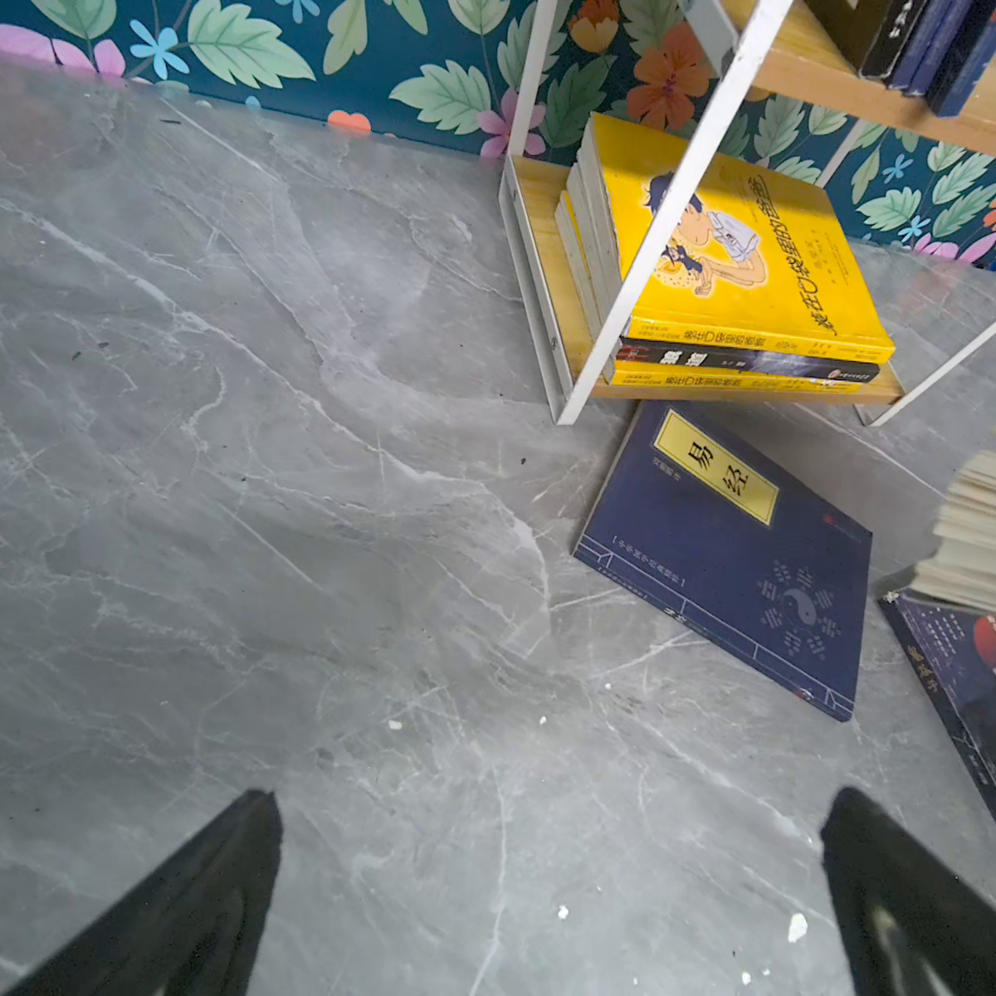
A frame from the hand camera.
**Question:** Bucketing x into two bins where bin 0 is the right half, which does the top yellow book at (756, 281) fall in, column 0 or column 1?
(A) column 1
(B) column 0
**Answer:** B

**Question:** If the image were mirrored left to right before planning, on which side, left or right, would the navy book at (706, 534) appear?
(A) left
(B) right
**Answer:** A

